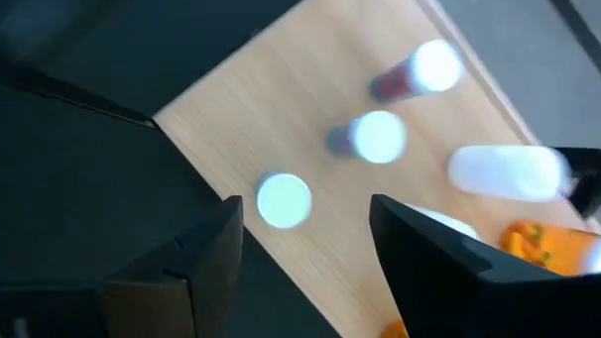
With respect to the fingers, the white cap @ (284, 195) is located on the left.
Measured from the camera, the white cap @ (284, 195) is 6.1 inches away.
